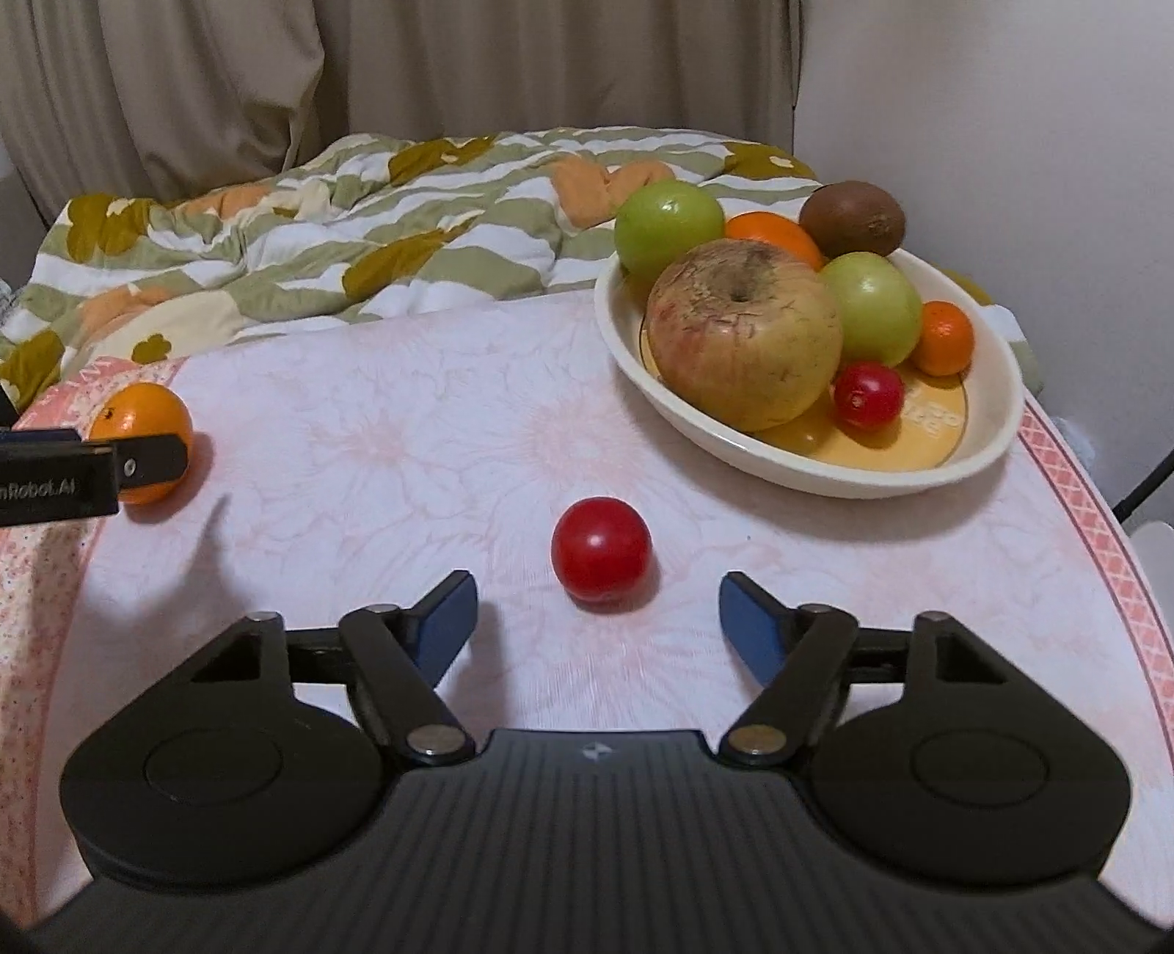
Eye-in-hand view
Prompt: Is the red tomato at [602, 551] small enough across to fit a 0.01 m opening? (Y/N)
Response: N

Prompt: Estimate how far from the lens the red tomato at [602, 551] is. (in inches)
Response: The red tomato at [602, 551] lies at roughly 6.2 in from the camera.

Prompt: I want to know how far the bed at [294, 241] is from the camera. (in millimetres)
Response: The bed at [294, 241] sits 716 mm from the camera.

